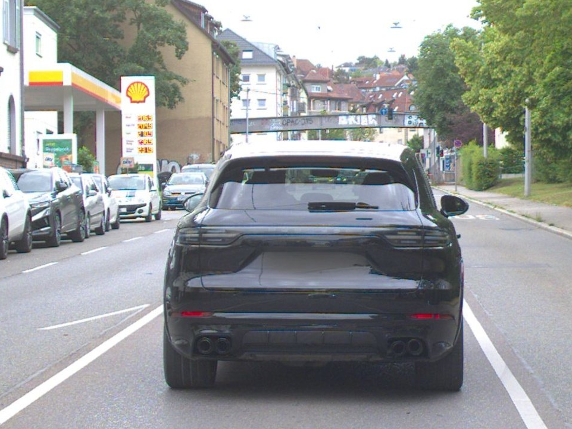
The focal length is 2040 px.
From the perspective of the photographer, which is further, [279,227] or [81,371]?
[81,371]

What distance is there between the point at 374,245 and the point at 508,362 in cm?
366

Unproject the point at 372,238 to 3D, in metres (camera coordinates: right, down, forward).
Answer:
(0.53, 0.15, 12.40)

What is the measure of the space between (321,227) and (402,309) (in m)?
0.69

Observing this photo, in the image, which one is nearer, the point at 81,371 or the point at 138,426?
the point at 138,426

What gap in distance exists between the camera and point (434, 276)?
1239 centimetres

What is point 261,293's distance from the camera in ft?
41.0

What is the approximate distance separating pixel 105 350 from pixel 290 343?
433 cm

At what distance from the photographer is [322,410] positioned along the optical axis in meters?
12.6

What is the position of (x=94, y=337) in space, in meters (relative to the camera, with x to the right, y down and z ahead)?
(-1.64, 1.05, 17.64)

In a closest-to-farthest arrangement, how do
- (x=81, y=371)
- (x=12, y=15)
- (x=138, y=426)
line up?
1. (x=138, y=426)
2. (x=81, y=371)
3. (x=12, y=15)

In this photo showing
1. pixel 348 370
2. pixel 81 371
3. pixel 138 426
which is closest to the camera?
pixel 138 426

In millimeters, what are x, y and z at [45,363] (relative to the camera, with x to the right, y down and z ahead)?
(-1809, 1120, 15499)

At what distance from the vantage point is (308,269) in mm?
12378

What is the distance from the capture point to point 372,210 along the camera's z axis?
1253 cm

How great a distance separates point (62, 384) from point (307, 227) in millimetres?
2572

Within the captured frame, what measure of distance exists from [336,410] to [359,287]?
84cm

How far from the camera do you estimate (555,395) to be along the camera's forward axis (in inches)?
531

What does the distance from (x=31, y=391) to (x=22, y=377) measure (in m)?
0.93

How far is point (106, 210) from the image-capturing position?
46.7 m

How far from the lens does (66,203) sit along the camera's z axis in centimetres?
4094

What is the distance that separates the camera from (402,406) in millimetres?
12818

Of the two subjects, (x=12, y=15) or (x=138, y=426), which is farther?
(x=12, y=15)
